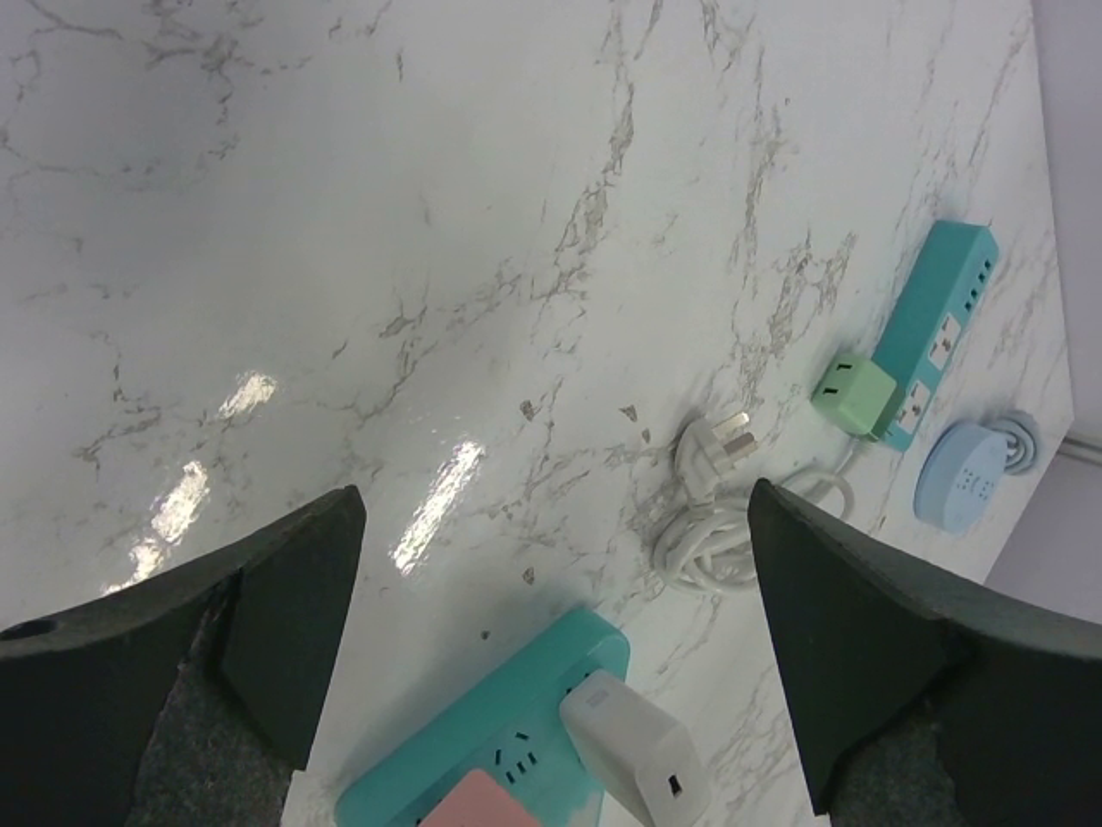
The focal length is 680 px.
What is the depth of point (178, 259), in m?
0.188
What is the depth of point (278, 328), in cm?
21.2
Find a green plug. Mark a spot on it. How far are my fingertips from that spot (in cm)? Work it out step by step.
Where the fingertips would meet: at (553, 500), depth ≈ 14.9 cm
Green plug: at (854, 391), depth ≈ 41.3 cm
Ahead = object depth − fingertip depth = 41.3 − 14.9 = 26.4 cm
Right of the fingertips ≈ 18.2 cm
Down from the fingertips ≈ -3.3 cm
Straight-line distance = √(ahead² + right² + down²) = √(26.4² + 18.2² + (-3.3)²) = 32.2 cm
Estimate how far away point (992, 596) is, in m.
0.084
